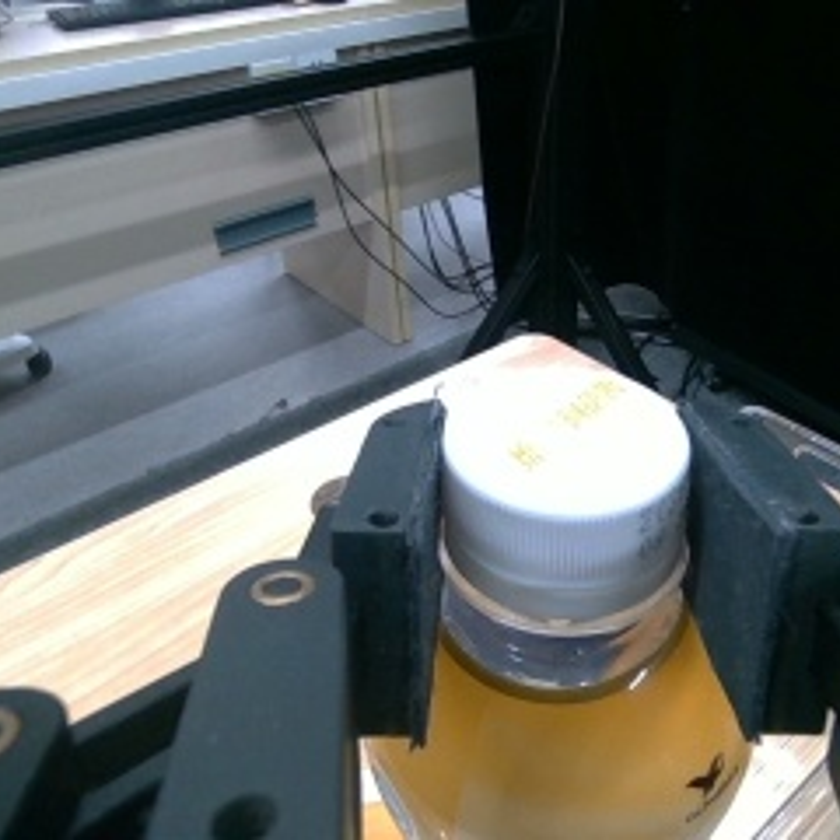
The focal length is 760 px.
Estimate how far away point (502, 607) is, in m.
0.083
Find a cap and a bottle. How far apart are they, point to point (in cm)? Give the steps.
Cap: pixel (561, 439), depth ≈ 8.8 cm
Bottle: pixel (582, 733), depth ≈ 8.2 cm
Offset in the image plane ≈ 3.2 cm
Depth offset = 8.8 − 8.2 = 0.6 cm
Distance = √(offset in the image plane² + depth offset²) = √(3.2² + 0.6²) = 3.3 cm
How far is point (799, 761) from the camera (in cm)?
35.5
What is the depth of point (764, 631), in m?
0.071
